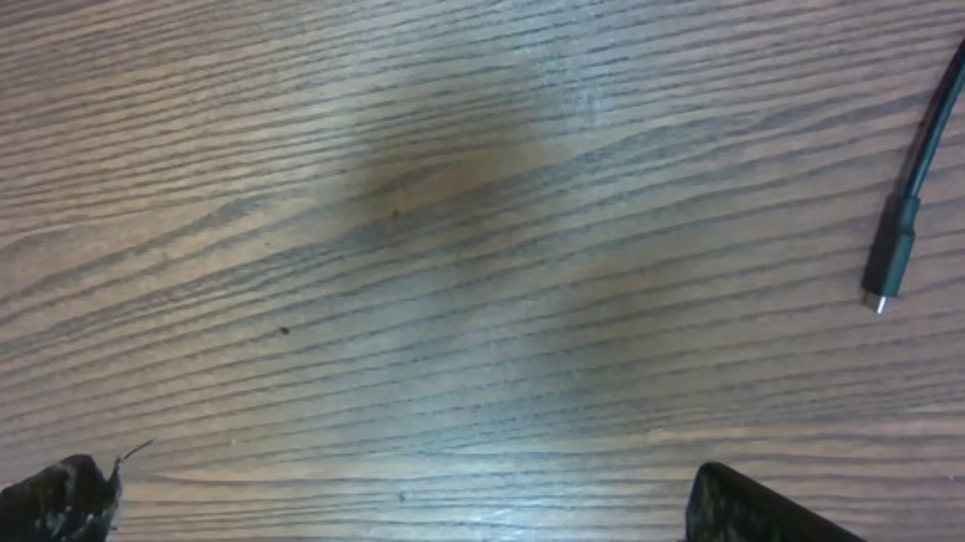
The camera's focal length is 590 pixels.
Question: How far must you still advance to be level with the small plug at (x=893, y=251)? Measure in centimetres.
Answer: 12 cm

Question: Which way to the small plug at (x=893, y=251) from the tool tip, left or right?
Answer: right

